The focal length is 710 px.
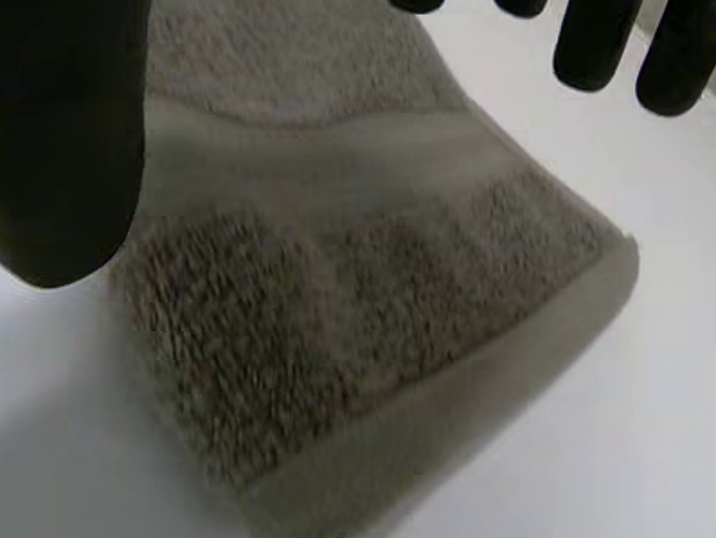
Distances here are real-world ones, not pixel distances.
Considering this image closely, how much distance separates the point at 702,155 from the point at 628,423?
0.903 ft

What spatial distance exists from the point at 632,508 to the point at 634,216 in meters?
0.18

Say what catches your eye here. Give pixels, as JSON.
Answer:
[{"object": "towel", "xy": [362, 290]}]

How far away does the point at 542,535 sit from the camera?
279 millimetres

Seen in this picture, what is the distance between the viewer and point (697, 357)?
0.37m

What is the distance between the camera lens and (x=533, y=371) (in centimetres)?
32.0

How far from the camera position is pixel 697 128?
20.92 inches

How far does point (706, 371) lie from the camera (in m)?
0.37

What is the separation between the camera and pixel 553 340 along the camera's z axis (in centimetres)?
33.4

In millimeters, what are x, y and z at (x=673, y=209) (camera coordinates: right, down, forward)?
(205, -38, 444)

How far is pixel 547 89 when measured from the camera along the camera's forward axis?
458 millimetres

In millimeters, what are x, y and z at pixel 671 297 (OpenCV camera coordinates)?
(178, 16, 393)

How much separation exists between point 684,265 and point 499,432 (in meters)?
0.20

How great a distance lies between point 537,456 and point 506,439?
1.5 centimetres

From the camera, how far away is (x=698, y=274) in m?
0.42
